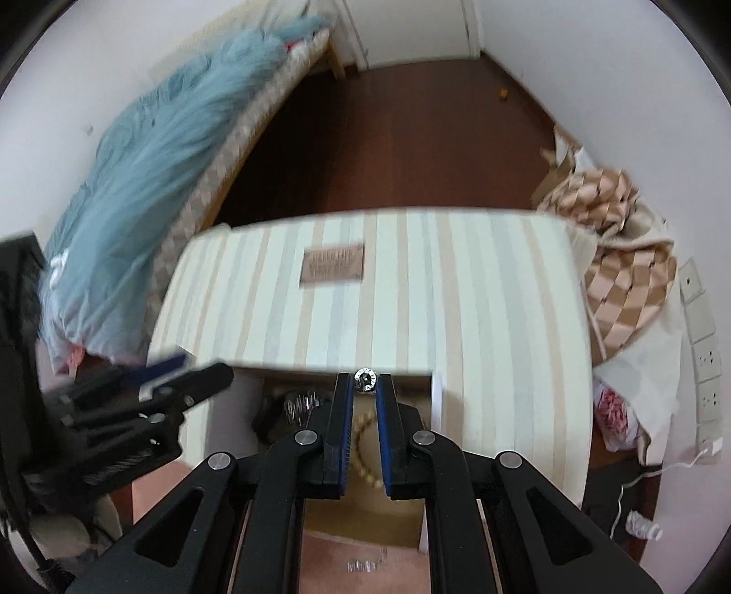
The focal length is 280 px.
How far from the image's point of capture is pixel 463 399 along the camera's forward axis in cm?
22.0

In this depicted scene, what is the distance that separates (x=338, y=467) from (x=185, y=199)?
61.3cm

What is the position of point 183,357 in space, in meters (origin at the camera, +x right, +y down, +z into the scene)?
(-0.137, 0.035, 0.181)

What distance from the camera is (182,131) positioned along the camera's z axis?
1.478ft

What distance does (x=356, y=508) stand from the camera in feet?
0.67

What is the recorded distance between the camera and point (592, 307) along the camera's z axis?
43.7cm

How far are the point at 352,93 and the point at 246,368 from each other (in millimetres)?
1827

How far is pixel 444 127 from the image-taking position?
103.0 centimetres

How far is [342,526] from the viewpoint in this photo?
0.645ft

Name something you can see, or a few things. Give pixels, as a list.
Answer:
- checkered cloth [616,273]
- small silver ring [365,379]
- necklace [360,438]

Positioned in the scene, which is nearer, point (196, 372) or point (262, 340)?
point (196, 372)

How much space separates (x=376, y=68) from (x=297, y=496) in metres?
2.35

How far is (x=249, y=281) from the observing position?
33.5cm

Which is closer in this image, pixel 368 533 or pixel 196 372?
pixel 196 372

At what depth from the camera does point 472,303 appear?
9.82 inches

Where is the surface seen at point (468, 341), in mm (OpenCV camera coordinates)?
(93, 27, 237)

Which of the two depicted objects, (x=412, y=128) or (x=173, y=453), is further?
(x=412, y=128)

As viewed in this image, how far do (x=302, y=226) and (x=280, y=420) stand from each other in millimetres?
233
